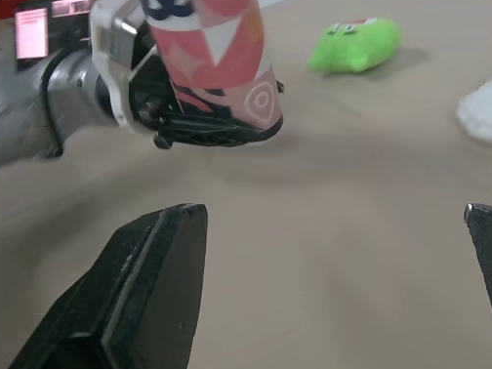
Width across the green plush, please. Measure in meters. 0.055 m
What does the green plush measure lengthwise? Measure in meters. 0.107 m
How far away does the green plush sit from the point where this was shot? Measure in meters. 0.432 m
